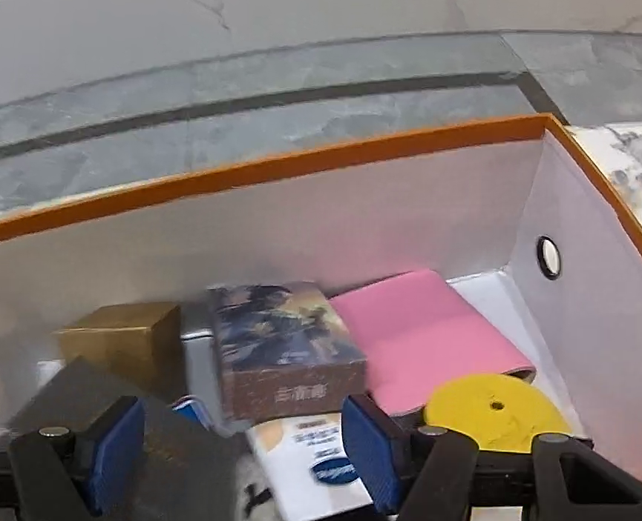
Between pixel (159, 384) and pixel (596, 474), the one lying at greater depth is pixel (159, 384).
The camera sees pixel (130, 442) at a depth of 11.5 centimetres.
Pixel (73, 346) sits 21.9 centimetres from the camera.
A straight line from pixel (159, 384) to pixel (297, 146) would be 88.9 centimetres long.
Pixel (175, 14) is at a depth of 119.1 centimetres.
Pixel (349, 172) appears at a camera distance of 24.3 centimetres.
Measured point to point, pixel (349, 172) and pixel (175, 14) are 114.8 centimetres apart.
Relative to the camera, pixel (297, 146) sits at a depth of 107.2 centimetres.
